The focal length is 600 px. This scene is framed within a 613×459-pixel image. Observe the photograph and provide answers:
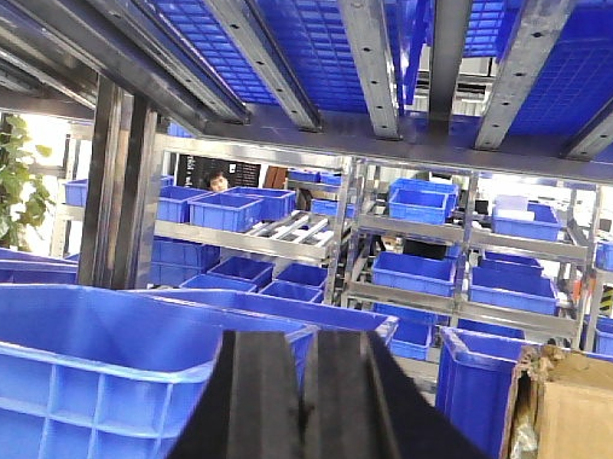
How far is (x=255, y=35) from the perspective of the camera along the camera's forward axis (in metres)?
0.710

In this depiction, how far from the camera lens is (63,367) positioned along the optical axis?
12.33 inches

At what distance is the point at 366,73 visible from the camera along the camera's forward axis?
76.3 cm

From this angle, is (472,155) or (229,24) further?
(472,155)

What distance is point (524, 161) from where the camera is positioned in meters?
1.034

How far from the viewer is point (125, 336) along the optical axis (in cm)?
74.7

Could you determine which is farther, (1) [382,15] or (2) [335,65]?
(2) [335,65]

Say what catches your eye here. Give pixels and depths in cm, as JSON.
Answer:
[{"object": "cardboard box", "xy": [606, 437], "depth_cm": 36.9}, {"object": "blue bin", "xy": [69, 365], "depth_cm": 31.0}]

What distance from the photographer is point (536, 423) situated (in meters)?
0.387

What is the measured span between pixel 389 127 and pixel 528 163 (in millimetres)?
250

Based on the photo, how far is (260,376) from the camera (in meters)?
0.103

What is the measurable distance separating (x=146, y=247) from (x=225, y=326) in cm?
44.0

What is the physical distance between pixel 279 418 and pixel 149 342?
0.686 meters

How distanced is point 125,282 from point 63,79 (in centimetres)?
36.7

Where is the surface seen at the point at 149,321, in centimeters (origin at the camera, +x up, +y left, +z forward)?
(-11.5, 19.6, 74.4)

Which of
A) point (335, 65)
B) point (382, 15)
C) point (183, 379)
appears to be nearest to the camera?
point (183, 379)

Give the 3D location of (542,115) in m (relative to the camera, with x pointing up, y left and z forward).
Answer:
(0.179, -0.367, 0.939)

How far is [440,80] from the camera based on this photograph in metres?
0.877
